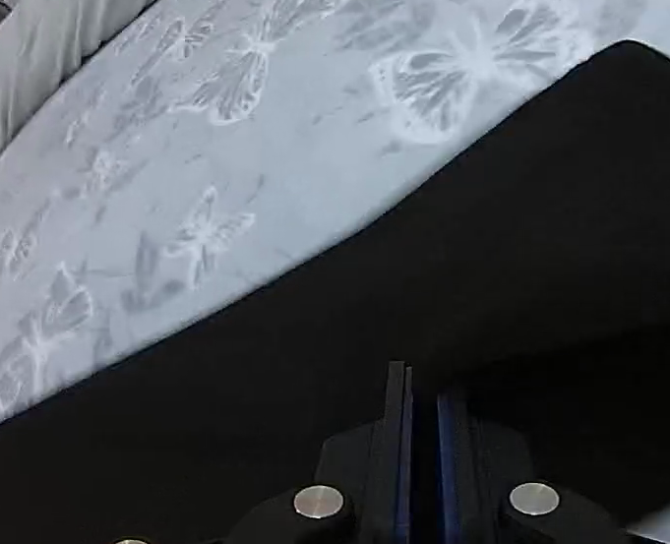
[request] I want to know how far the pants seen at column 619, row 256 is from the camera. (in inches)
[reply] 6.4 in.
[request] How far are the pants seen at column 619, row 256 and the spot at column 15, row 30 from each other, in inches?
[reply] 38.9 in.
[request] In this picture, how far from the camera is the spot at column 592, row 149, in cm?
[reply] 19.3 cm.
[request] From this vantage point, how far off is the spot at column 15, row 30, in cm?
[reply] 84.1 cm.
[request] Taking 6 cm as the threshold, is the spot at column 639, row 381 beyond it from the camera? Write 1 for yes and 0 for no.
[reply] 1
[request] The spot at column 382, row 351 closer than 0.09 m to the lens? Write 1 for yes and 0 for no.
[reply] 0
